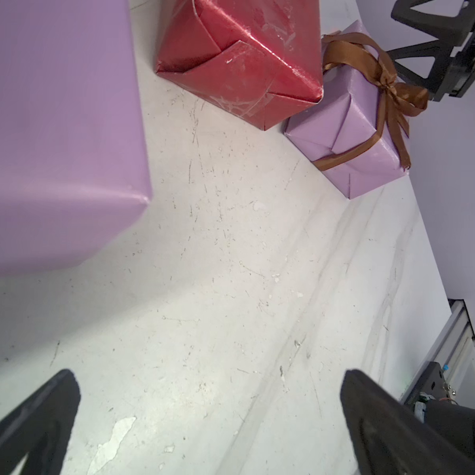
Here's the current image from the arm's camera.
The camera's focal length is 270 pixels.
Teleop check — nudging the hand 120 millimeters forward, would it still be short of the brown bow near (403, 99)?
[1] No [2] Yes
-> [2]
Please say if the brown bow near (403, 99) is on the left or right of the tool.
[1] right [2] left
-> [1]
you need to point at the brown bow near (403, 99) - up or down in your camera picture?
[1] up [2] down
-> [1]
